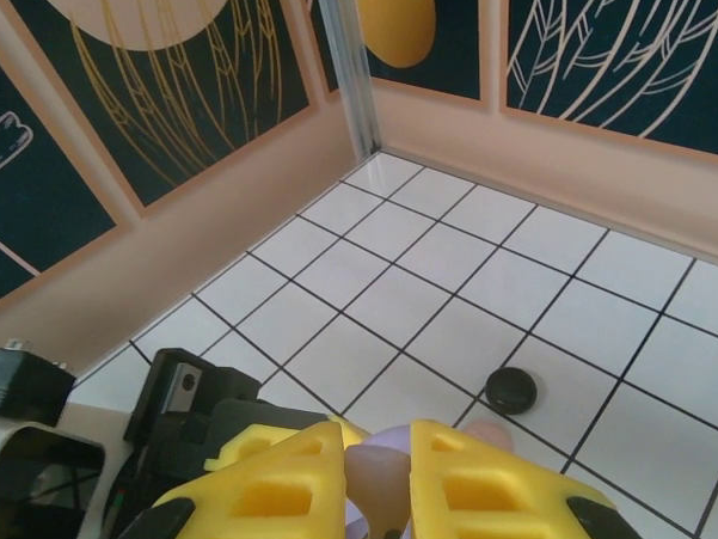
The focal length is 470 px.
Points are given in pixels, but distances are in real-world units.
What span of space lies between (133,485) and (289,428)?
5.2cm

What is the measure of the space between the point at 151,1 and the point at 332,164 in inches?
14.91

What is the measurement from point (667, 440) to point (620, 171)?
326 mm

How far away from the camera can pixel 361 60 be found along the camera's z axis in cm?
77.5

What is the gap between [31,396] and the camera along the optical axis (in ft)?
0.37

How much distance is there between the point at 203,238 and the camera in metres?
0.72

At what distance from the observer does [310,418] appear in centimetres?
14.4

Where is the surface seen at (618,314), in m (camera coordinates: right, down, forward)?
(0.283, 0.049, 0.506)

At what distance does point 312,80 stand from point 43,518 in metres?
0.74

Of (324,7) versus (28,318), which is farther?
(324,7)

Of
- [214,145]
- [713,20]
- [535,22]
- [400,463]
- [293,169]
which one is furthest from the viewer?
[293,169]

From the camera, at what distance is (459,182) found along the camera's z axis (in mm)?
728

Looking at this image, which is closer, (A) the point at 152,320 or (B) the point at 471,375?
(B) the point at 471,375

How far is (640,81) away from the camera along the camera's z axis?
0.50 metres

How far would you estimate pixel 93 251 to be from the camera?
24.28 inches

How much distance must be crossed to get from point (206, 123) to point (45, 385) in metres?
0.61

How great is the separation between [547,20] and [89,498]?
1.986 ft

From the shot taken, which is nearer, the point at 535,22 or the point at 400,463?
the point at 400,463

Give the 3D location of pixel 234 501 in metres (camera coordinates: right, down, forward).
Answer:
(-0.018, 0.034, 0.068)

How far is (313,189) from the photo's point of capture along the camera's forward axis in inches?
31.61

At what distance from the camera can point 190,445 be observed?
0.15 m

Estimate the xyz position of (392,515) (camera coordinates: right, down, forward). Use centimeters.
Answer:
(0.6, 4.8, 9.0)

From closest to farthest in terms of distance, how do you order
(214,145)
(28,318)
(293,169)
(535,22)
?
(535,22) < (28,318) < (214,145) < (293,169)
